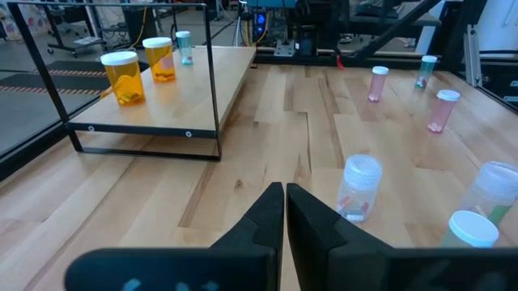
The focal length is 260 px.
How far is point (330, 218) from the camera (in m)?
0.072
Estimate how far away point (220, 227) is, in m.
0.241
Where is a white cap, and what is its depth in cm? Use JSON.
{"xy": [472, 226], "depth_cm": 17.8}
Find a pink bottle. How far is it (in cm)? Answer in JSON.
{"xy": [448, 96], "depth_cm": 35.7}
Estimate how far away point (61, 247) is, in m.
0.224
